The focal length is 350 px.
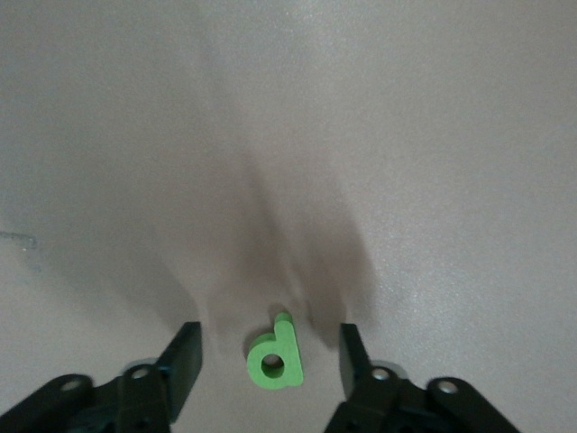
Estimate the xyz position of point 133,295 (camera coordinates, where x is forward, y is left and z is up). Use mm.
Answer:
(156, 71, -34)

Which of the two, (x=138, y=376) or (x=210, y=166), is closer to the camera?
(x=138, y=376)

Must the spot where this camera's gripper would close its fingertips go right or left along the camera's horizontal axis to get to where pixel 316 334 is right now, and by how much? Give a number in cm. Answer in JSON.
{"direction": "right", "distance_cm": 2.2}

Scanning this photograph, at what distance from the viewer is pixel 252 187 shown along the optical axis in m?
0.15

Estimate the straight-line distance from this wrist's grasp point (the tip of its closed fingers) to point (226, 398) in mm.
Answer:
30

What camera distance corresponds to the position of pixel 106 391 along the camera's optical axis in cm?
11.0

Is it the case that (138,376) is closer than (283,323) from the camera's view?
Yes

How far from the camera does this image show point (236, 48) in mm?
137

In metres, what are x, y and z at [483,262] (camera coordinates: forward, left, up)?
(0.150, -0.083, -0.018)

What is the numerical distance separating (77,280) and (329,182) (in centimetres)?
12.0

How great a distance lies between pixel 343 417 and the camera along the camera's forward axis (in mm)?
86

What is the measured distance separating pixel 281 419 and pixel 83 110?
6.45 inches

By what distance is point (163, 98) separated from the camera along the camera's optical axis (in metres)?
0.14

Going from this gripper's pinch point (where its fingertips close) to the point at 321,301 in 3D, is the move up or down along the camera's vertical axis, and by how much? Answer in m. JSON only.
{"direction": "up", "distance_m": 0.026}

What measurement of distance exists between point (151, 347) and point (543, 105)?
196 millimetres

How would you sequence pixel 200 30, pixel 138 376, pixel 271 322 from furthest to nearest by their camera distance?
pixel 271 322 → pixel 200 30 → pixel 138 376

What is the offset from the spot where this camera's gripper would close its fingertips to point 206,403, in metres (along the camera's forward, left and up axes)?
(0.001, 0.030, -0.025)

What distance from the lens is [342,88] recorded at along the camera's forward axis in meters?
0.14

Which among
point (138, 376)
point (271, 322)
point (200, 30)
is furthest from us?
point (271, 322)

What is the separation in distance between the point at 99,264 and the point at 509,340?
0.19 m

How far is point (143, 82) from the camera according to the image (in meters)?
0.14

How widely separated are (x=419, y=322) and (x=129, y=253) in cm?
13.2

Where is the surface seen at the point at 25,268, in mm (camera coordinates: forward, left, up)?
(155, 119, -22)

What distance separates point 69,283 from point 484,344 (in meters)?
0.19

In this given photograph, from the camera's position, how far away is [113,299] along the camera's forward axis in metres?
0.16

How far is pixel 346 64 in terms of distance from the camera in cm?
13.7
